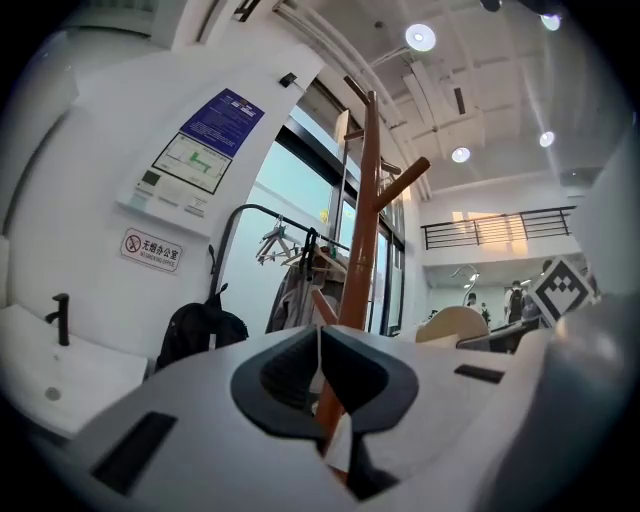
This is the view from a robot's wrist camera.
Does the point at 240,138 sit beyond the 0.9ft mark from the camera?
Yes
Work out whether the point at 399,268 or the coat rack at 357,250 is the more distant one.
Looks like the point at 399,268.
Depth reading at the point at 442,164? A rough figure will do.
13ft, roughly.
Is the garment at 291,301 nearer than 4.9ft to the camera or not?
Yes
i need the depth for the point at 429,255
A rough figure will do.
13ft, roughly.
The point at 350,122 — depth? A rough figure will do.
About 7ft from the camera.
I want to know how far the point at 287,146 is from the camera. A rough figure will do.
The camera is 4ft from the point at 287,146.
